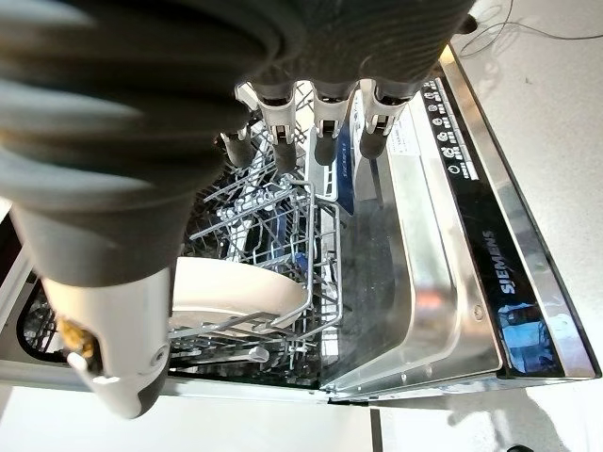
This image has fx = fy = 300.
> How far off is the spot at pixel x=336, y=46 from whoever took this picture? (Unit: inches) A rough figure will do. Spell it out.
Three inches
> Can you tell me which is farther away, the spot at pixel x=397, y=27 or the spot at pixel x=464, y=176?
The spot at pixel x=464, y=176
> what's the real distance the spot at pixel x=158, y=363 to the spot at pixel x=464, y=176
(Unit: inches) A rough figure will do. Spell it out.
Nine inches
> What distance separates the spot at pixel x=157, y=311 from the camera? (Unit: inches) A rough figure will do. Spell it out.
Three inches
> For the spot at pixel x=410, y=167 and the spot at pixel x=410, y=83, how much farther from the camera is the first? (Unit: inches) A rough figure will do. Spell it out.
Five inches
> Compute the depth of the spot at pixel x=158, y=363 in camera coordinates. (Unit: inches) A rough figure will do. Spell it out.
Three inches
